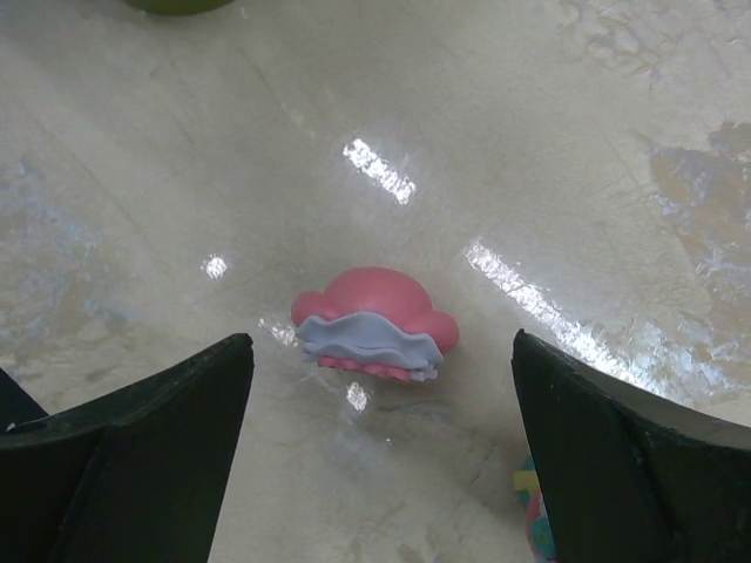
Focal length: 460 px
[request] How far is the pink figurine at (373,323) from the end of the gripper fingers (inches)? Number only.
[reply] 0.4
